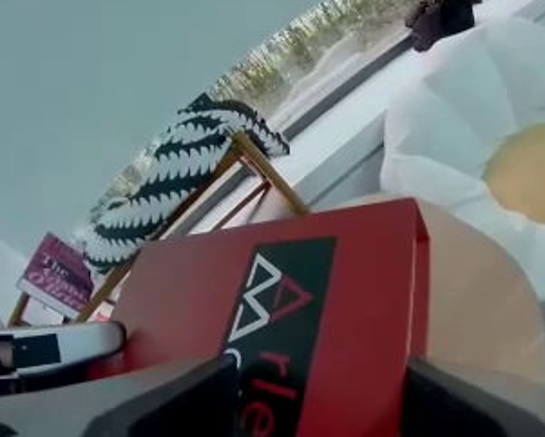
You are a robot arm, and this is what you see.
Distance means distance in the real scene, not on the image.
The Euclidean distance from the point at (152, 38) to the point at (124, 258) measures 673 millimetres.
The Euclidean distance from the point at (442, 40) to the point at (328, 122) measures 497 millimetres.
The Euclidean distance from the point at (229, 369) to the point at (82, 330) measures 136 millimetres.
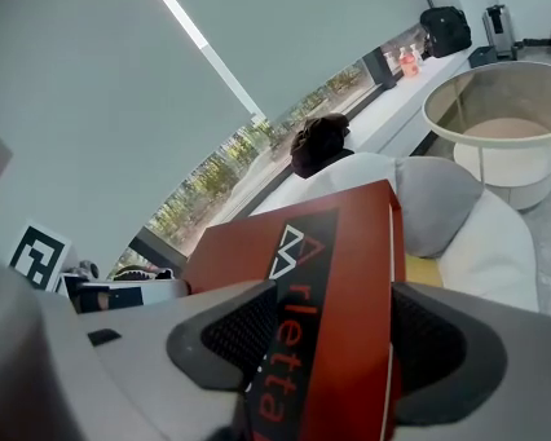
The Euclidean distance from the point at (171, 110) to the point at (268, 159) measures 570 millimetres.
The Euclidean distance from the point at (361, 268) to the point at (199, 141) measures 871 millimetres.
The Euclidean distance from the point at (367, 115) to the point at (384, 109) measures 104 millimetres.
